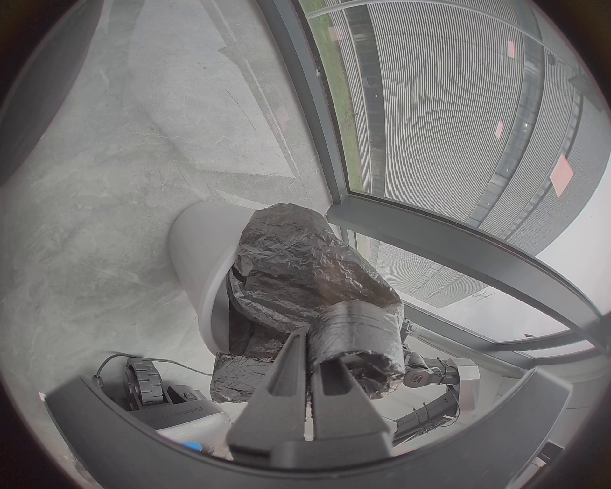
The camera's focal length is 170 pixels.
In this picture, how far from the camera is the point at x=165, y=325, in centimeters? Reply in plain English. From the viewpoint of this photo, the point at x=165, y=325 is 30.0 cm away.
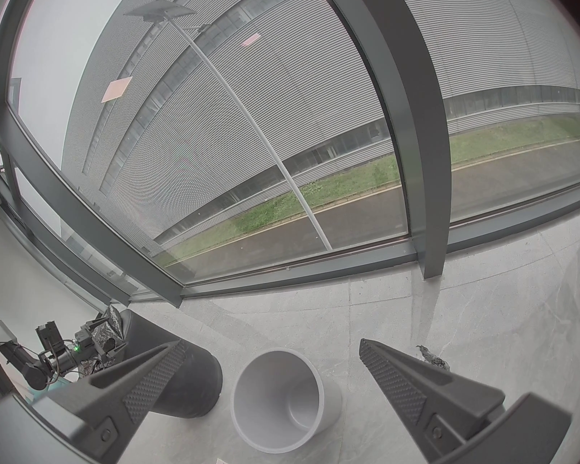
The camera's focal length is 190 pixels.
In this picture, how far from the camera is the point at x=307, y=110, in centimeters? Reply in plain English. From the viewpoint of this photo, the point at x=307, y=110 is 41.8 cm away.
